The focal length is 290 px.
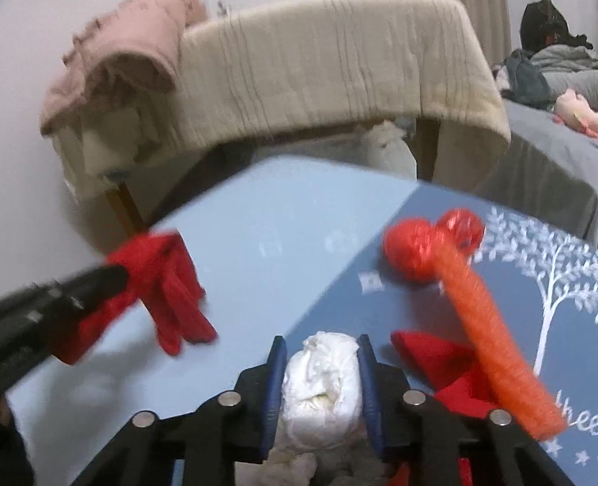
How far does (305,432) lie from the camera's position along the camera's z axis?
3.30 inches

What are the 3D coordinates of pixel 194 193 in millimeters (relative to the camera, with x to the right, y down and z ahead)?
(-595, -285, 1564)

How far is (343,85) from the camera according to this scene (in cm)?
48.9

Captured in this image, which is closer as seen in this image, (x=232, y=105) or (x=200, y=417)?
(x=200, y=417)

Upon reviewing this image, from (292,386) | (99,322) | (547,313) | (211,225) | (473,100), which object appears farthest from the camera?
(473,100)

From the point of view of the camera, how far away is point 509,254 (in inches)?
8.42

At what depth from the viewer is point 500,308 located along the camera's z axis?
0.573ft

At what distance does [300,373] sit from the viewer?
0.096m

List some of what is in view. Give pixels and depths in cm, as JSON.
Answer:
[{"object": "soft white wad", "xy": [320, 387], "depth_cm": 9.0}, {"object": "table", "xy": [245, 250], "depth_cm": 29.0}]

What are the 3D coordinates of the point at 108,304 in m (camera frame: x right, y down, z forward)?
(-0.109, 0.031, 0.136)

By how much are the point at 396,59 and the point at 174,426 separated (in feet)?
1.938

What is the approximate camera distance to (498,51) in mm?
1721

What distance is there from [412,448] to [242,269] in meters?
0.226

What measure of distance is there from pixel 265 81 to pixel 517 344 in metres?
0.561

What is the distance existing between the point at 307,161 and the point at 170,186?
1291 millimetres

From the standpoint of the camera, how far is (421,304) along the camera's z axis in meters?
0.195

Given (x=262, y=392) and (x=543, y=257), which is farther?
(x=543, y=257)

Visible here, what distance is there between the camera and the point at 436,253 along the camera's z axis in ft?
0.570
